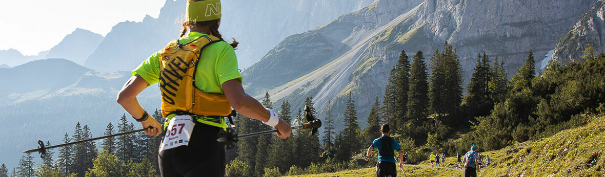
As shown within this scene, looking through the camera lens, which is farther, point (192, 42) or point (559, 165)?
point (559, 165)

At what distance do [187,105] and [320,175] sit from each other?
129 ft

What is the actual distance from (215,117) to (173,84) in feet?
1.67

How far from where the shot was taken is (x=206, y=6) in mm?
4652

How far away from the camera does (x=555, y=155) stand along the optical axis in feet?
47.1

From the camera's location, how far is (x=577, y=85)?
1370 inches

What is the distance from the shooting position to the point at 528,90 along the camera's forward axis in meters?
46.0

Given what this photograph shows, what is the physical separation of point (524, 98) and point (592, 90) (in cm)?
1248

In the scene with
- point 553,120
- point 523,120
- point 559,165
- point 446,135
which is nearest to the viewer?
point 559,165

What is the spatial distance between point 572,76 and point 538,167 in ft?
98.8

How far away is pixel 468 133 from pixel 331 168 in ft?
67.5

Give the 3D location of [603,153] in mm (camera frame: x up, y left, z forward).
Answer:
(-1556, -7131, 11361)

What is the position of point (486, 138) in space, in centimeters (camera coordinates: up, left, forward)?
(-479, -1751, 4489)

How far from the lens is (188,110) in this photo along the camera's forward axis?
421 centimetres

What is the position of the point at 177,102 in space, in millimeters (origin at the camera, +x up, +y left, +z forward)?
(-134, 1206, 4251)

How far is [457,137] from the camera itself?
70.4 m

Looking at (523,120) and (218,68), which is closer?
(218,68)

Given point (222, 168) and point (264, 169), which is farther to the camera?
point (264, 169)

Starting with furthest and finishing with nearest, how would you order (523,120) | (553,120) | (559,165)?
1. (523,120)
2. (553,120)
3. (559,165)

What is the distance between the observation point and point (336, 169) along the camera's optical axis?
70192 mm

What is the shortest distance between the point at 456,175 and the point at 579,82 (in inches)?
501

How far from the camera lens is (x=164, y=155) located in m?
4.21

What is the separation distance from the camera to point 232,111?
475 cm
